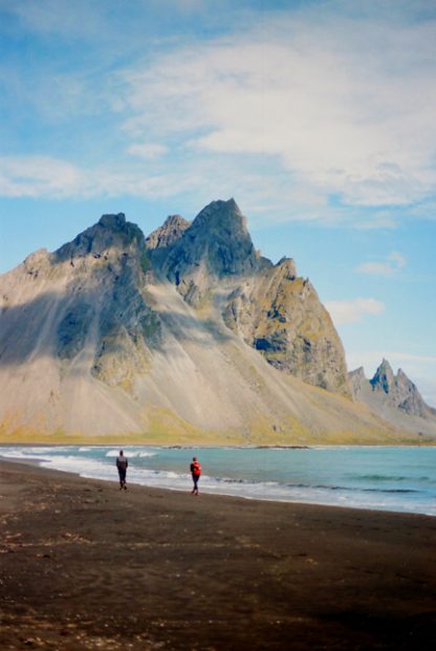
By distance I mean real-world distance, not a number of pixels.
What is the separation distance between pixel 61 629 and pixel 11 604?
2.22 m

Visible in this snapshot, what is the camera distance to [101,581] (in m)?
17.6

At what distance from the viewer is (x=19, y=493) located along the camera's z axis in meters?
43.6

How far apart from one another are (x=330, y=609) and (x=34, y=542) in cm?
1146

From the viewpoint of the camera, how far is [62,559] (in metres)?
20.7

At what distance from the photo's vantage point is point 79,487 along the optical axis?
50.4m

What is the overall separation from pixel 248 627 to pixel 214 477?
196 feet

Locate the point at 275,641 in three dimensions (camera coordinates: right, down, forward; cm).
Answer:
(91, 503, 1288)

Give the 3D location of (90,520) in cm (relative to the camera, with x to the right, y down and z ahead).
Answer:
(-490, 750, 3106)

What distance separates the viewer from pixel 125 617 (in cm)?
1423

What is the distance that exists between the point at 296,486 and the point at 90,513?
29.6 m

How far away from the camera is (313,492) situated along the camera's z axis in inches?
2178

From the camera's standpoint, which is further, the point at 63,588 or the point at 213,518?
the point at 213,518

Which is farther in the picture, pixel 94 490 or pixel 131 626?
pixel 94 490

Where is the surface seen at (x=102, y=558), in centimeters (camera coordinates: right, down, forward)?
(-305, 612, 2122)

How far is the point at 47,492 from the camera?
4503cm

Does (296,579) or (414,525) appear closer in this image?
(296,579)

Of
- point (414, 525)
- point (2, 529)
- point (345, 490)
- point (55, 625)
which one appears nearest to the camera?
point (55, 625)

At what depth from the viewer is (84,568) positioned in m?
19.3

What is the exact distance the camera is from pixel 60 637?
41.4 feet

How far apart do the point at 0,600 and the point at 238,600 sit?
4.60 metres

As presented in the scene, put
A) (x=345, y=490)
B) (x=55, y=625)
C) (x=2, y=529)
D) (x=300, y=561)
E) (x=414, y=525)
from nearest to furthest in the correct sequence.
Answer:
(x=55, y=625) → (x=300, y=561) → (x=2, y=529) → (x=414, y=525) → (x=345, y=490)

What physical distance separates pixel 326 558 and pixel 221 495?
27.5 m
